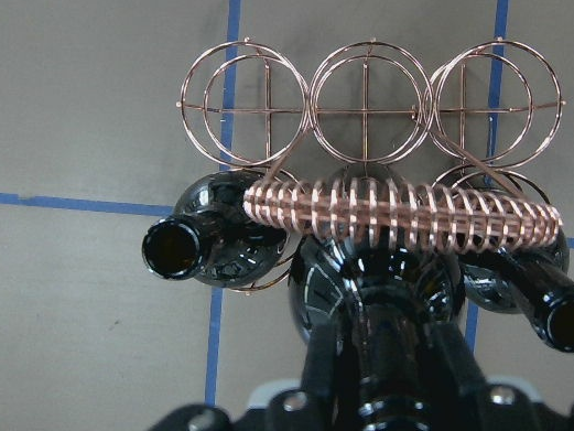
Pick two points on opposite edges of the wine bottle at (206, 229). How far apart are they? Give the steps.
Real size ≈ 6.6 cm
Edge pixels: (189, 188), (232, 287)
Apparent size = √((232 − 189)² + (287 − 188)²) = 108 px
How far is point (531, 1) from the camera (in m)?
0.451
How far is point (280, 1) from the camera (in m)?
0.455
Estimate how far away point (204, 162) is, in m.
0.468
